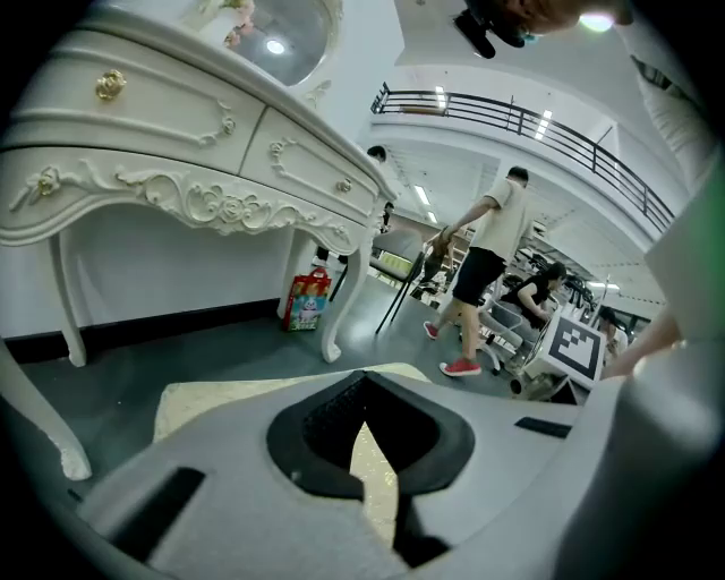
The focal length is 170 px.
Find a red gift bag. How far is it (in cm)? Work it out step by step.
Pixel: (306, 303)
Opposite edges: (288, 295), (325, 304)
Span in the image = √((325 − 288)² + (304 − 295)²) = 38 px
True span ≈ 18.8 cm
Depth = focal length × true span ÷ span in the image = 170 × 18.8 ÷ 38 = 84.1 cm
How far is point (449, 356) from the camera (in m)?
1.25
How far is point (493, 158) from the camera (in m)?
1.67
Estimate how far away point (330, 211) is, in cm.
36.2
